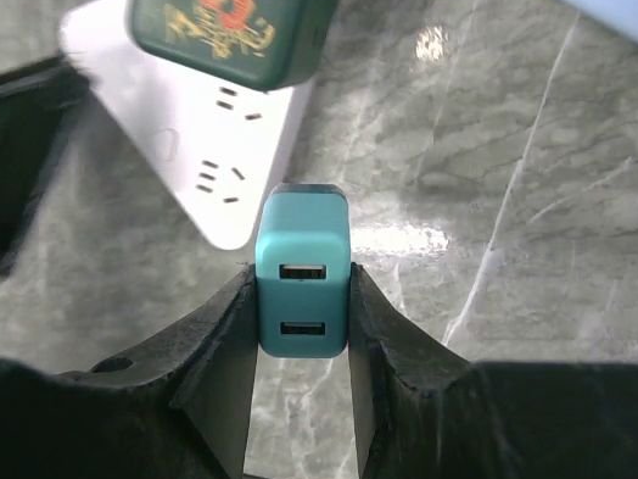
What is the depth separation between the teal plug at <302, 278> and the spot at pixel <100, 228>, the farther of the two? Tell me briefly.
18.7 centimetres.
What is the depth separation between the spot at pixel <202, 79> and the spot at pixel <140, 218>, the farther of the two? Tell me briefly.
8.5 centimetres.
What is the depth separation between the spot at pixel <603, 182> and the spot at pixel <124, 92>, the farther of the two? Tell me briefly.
3.0 centimetres.
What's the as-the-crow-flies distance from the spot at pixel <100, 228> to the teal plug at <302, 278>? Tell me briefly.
Estimated: 23.5 centimetres.
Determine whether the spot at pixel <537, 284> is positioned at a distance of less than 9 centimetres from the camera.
No.
